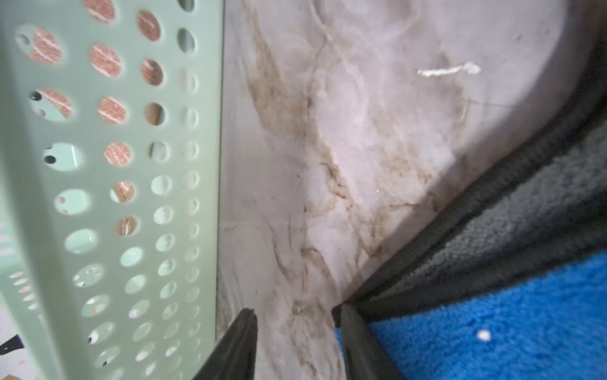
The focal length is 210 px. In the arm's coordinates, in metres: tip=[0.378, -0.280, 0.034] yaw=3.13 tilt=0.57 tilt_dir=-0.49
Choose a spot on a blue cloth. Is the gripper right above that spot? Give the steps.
Blue cloth: at (544, 318)
Where the gripper would land: (318, 290)
Gap right in the image ≈ 0.076 m
Gap up in the image ≈ 0.025 m (measured parallel to the ground, though from here the point appears below the landing spot)
Image right, in the arm's axes = (cos(yaw), sin(yaw)) = (cos(3.13), sin(3.13)) = (-1.000, 0.012)
Image up, in the arm's axes = (-sin(yaw), cos(yaw)) = (-0.012, -1.000)
Move = gap right × image right + gap up × image up = 0.076 × (-1.000, 0.012) + 0.025 × (-0.012, -1.000) = (-0.076, -0.024) m
Goal = tip + move = (0.378, -0.280) + (-0.076, -0.024) = (0.302, -0.304) m
Distance to move = √((-0.076)² + (-0.024)²) = 0.080 m
Lined up (within 0.02 m)? 0.080 ≥ 0.02, so no
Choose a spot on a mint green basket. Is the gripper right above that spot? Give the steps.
Mint green basket: at (110, 73)
Where the gripper would land: (318, 290)
Gap right in the image ≈ -0.051 m
Gap up in the image ≈ 0.091 m
Image right, in the arm's axes = (cos(yaw), sin(yaw)) = (cos(3.13), sin(3.13)) = (-1.000, 0.012)
Image up, in the arm's axes = (-sin(yaw), cos(yaw)) = (-0.012, -1.000)
Move = gap right × image right + gap up × image up = -0.051 × (-1.000, 0.012) + 0.091 × (-0.012, -1.000) = (0.050, -0.092) m
Goal = tip + move = (0.378, -0.280) + (0.050, -0.092) = (0.428, -0.372) m
Distance to move = √(0.050² + (-0.092)²) = 0.105 m
Lined up (within 0.02 m)? 0.105 ≥ 0.02, so no
